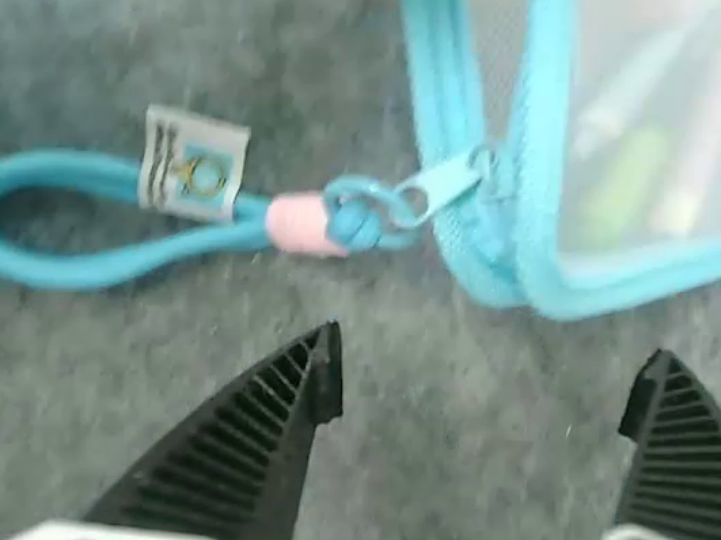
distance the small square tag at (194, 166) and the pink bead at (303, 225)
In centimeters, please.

4.0 centimeters.

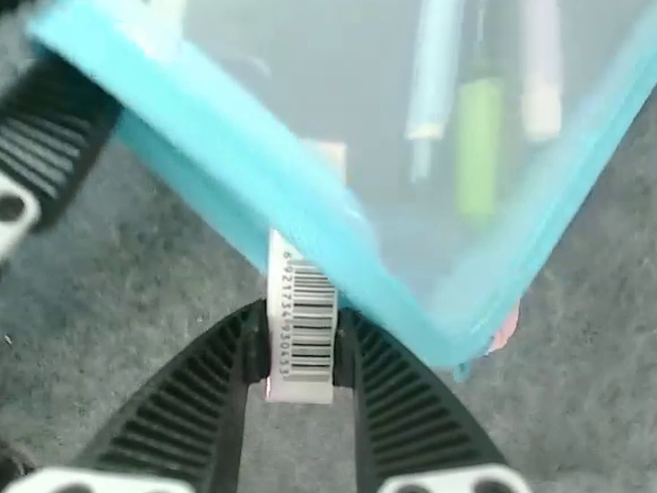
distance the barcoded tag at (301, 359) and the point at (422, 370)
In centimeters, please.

3.4 centimeters.

